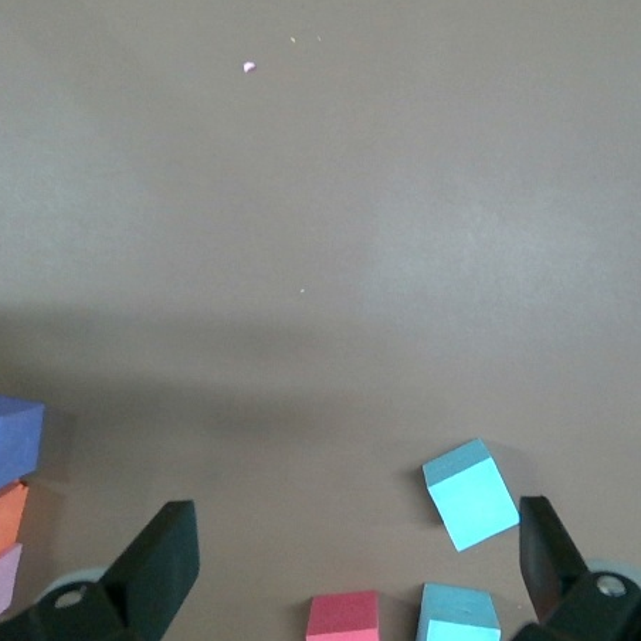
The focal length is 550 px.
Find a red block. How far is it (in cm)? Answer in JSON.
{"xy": [343, 619], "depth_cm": 46.8}
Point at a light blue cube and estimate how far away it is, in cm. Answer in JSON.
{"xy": [464, 480], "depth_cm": 44.9}
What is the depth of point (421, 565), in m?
0.51
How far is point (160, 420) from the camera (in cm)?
49.6
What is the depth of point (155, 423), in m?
0.50
